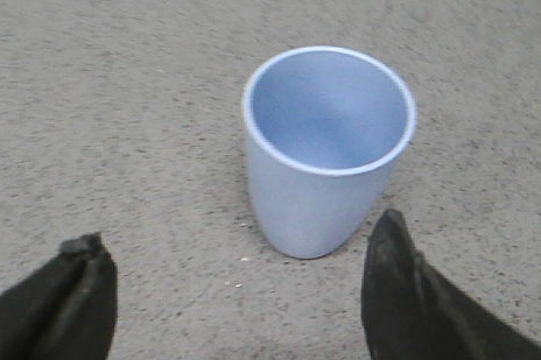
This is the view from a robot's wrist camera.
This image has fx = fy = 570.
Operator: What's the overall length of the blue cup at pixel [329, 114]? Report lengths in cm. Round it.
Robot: 11 cm
